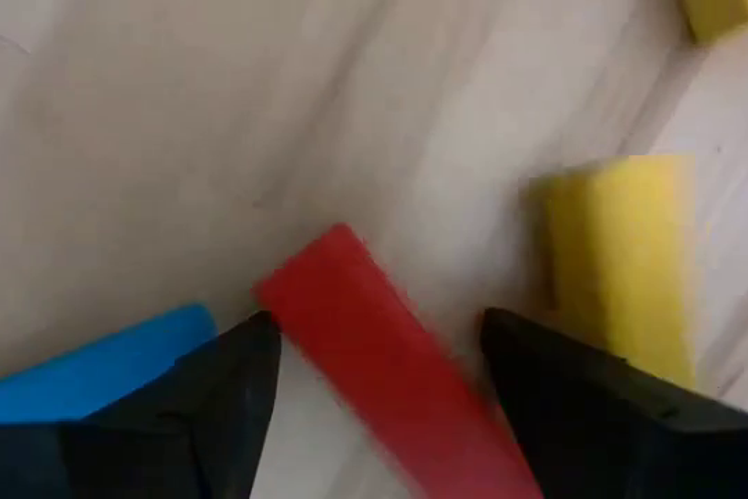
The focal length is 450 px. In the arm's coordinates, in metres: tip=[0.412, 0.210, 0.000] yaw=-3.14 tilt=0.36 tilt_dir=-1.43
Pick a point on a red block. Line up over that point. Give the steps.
Red block: at (333, 300)
Spot straight below the gripper: (385, 328)
Gap right in the image ≈ -0.012 m
Gap up in the image ≈ 0.008 m
Image right, in the arm's axes = (cos(yaw), sin(yaw)) = (cos(-3.14), sin(-3.14)) = (-1.000, -0.002)
Image up, in the arm's axes = (-sin(yaw), cos(yaw)) = (0.002, -1.000)
Move = gap right · image right + gap up · image up = -0.012 · (-1.000, -0.002) + 0.008 · (0.002, -1.000) = (0.012, -0.008) m
Goal = tip + move = (0.412, 0.210) + (0.012, -0.008) = (0.424, 0.202) m
Distance to move = √(0.012² + (-0.008)²) = 0.014 m
Lined up to begin with (within 0.02 m)? 0.014 < 0.02, so yes
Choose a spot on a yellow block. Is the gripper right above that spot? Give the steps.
Yellow block: at (615, 205)
Spot straight below the gripper: (385, 328)
Gap right in the image ≈ 0.044 m
Gap up in the image ≈ 0.028 m
Image right, in the arm's axes = (cos(yaw), sin(yaw)) = (cos(-3.14), sin(-3.14)) = (-1.000, -0.002)
Image up, in the arm's axes = (-sin(yaw), cos(yaw)) = (0.002, -1.000)
Move = gap right · image right + gap up · image up = 0.044 · (-1.000, -0.002) + 0.028 · (0.002, -1.000) = (-0.044, -0.028) m
Goal = tip + move = (0.412, 0.210) + (-0.044, -0.028) = (0.368, 0.182) m
Distance to move = √((-0.044)² + (-0.028)²) = 0.052 m
Lined up (within 0.02 m)? 0.052 ≥ 0.02, so no
